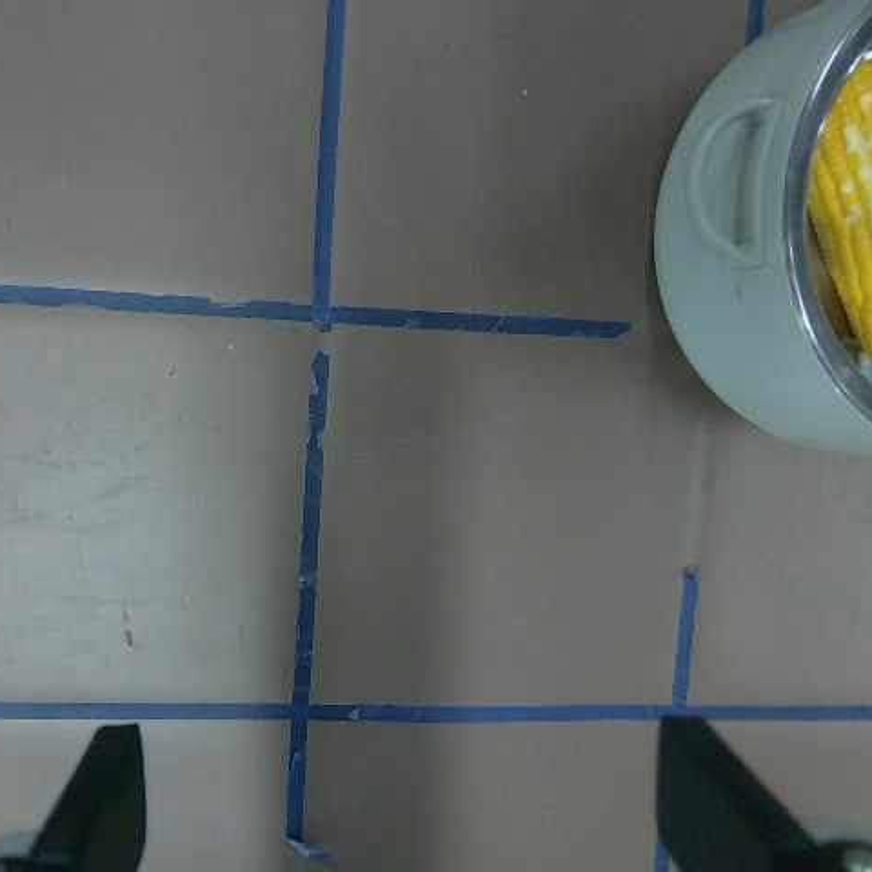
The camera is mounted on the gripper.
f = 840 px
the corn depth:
40.5cm
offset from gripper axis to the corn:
right 24.1cm, then up 16.0cm
